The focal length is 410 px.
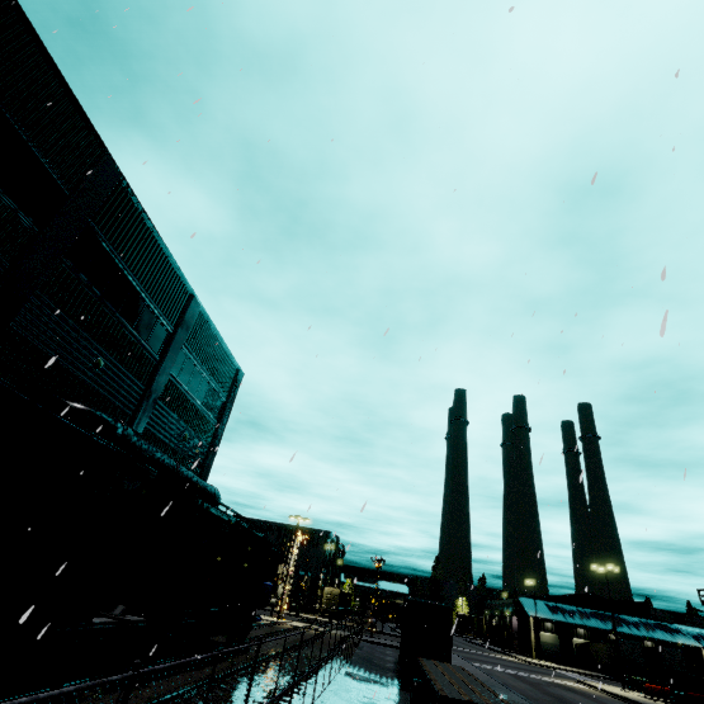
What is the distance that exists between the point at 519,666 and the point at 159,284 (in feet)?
184

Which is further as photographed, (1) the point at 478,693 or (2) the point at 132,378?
(2) the point at 132,378

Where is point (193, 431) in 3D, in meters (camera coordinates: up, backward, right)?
(-4.52, -23.27, -9.07)

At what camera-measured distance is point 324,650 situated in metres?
26.6

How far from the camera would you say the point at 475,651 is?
5997cm

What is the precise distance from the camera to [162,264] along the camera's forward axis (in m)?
18.7

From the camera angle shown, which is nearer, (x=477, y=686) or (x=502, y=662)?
(x=477, y=686)

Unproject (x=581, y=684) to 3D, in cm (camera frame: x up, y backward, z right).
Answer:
(-3133, -3965, 2159)

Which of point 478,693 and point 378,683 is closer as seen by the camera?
point 478,693

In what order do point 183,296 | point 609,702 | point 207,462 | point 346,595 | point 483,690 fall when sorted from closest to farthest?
point 483,690 < point 183,296 < point 207,462 < point 609,702 < point 346,595

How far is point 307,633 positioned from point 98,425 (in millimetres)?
35123

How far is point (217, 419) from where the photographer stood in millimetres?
26215

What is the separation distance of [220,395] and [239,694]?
16264mm

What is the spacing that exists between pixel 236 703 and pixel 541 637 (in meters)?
74.8

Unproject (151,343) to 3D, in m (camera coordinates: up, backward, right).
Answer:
(0.43, -18.82, -9.34)

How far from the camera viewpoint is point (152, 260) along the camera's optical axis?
18013 millimetres

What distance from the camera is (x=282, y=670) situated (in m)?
17.6

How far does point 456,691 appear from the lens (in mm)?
12051

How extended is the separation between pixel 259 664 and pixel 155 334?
48.8ft

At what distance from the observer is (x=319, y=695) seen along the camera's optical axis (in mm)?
14477

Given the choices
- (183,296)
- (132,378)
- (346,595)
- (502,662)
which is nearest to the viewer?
(132,378)

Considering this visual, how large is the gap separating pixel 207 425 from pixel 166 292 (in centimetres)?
918

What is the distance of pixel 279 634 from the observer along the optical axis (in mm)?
29940
